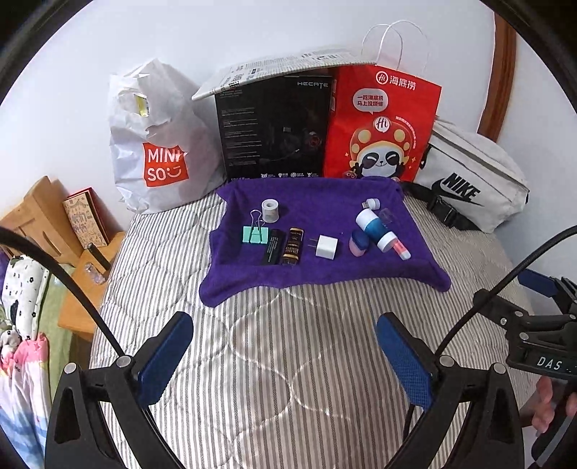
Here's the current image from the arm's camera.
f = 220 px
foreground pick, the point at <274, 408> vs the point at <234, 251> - The point at <274, 408>
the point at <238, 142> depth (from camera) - 38.8 cm
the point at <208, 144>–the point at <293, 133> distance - 16.4 cm
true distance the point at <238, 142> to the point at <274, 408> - 44.0 cm
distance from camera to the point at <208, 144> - 36.6 cm
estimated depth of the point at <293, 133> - 38.4 cm
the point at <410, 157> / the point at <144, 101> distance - 52.0 cm
